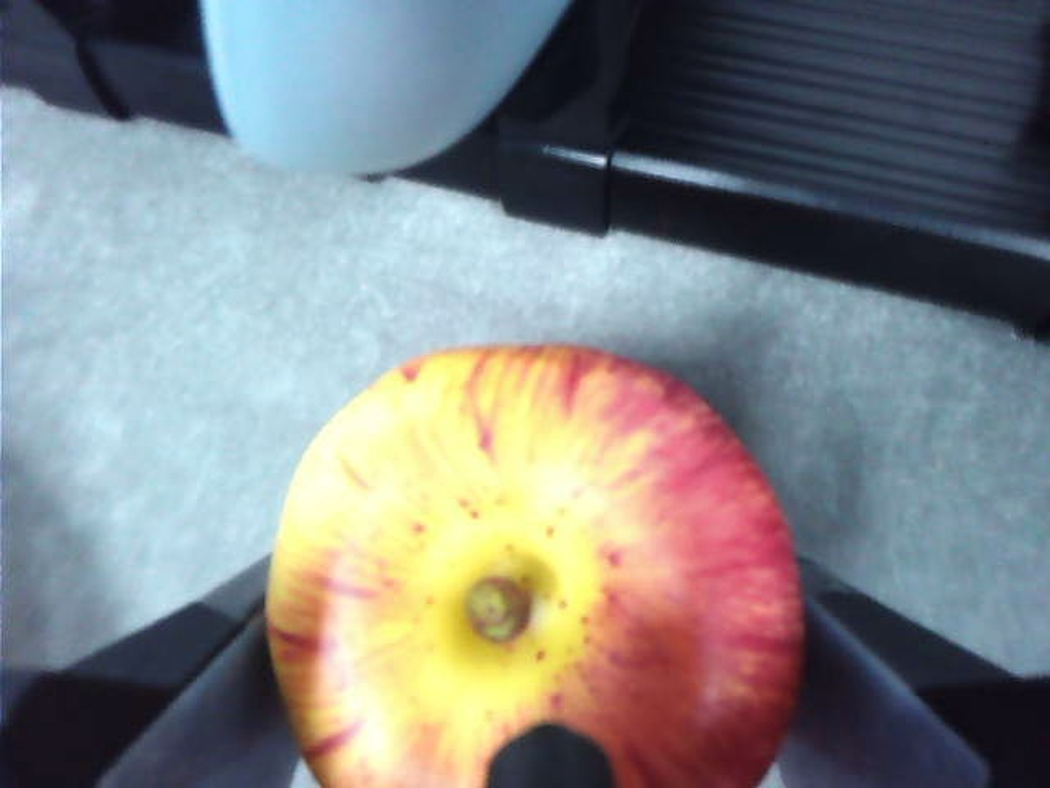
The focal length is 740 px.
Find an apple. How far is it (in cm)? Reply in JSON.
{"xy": [530, 537], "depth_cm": 8.0}
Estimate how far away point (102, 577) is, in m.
0.156
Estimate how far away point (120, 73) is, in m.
0.173
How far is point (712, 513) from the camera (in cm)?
7.8
